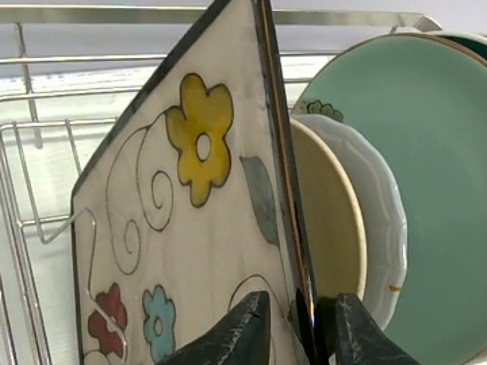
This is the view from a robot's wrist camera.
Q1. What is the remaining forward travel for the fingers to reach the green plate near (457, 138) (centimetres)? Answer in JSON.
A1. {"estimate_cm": 14.1}

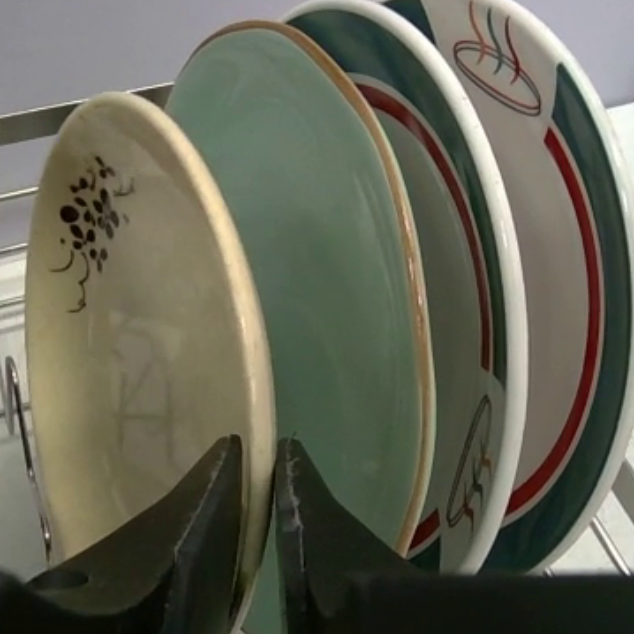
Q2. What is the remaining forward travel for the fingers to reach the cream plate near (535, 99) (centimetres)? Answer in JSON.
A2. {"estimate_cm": 9.1}

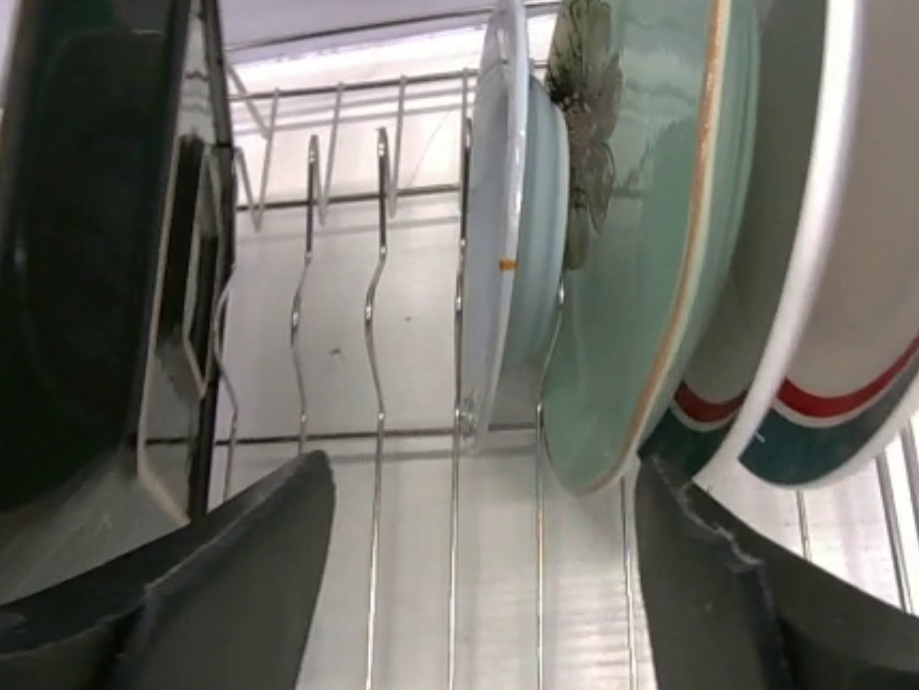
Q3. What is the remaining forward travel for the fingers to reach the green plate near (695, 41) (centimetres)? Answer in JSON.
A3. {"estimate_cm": 8.0}

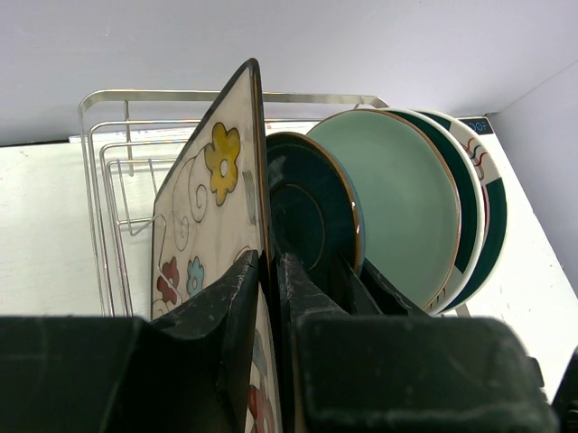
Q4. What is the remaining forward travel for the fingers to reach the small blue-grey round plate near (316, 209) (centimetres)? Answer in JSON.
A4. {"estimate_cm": 7.5}

